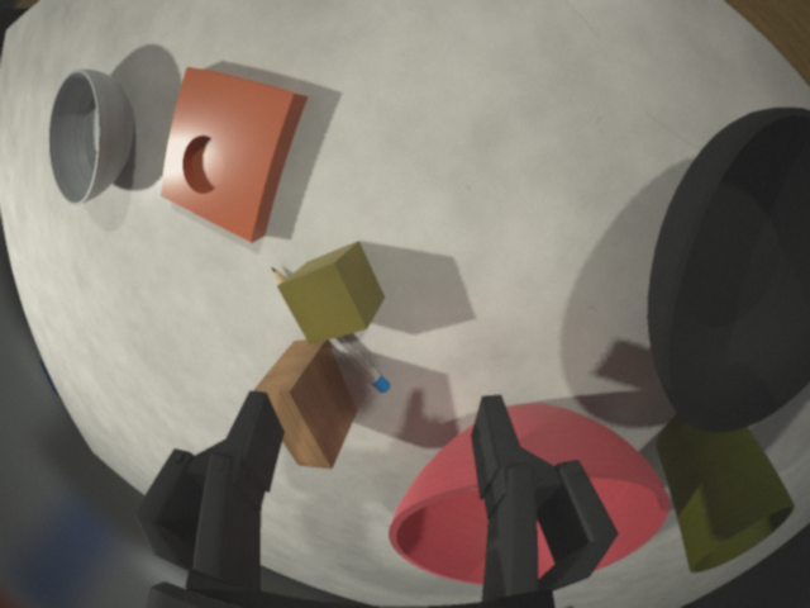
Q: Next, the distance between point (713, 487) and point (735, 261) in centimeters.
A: 13.9
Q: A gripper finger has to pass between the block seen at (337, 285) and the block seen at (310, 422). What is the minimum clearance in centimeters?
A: 2.0
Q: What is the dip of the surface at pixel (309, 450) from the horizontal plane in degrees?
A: 0
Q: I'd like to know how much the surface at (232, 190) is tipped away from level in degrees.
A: 0
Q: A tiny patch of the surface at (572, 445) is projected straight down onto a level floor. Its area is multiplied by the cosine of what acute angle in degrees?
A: 76
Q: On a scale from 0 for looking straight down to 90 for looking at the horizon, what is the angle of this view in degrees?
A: 29
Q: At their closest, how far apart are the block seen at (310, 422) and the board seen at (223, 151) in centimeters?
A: 7.3
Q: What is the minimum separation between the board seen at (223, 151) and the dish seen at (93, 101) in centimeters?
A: 5.0
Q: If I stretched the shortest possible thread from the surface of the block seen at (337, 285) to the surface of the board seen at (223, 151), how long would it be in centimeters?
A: 3.2
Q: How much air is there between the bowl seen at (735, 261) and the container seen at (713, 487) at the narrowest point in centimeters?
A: 2.5
